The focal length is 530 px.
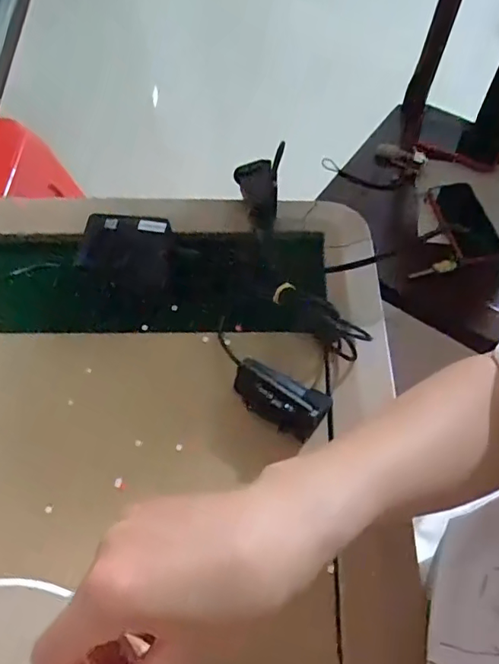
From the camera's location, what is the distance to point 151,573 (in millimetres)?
202

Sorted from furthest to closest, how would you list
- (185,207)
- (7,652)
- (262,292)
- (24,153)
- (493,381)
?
(24,153) → (185,207) → (262,292) → (7,652) → (493,381)

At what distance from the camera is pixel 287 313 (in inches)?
18.34

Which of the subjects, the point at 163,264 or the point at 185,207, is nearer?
the point at 163,264

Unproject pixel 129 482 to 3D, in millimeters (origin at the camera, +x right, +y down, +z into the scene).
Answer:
(-93, 117, 412)

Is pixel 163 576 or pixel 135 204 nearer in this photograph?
pixel 163 576

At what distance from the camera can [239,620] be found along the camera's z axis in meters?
0.201

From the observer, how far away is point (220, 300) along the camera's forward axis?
47.4 cm

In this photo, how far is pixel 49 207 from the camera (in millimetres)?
545

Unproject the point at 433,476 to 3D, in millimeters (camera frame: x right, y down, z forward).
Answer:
(97, 76, 278)

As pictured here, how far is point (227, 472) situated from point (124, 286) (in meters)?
0.194

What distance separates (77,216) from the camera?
53.2 cm

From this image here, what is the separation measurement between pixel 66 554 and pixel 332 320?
28.1 centimetres

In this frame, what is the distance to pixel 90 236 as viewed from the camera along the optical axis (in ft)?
1.573

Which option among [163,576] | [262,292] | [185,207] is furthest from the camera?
[185,207]

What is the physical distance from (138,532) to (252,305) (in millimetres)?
279

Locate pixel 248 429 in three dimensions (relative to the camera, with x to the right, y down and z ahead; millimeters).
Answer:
(-1, 77, 418)

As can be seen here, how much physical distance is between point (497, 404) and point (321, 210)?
0.265 m

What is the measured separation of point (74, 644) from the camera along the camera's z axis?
0.664 feet

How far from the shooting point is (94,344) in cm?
46.5

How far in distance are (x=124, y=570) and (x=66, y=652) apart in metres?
0.039

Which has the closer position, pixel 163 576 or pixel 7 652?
pixel 163 576

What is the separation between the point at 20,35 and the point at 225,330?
8.433 ft
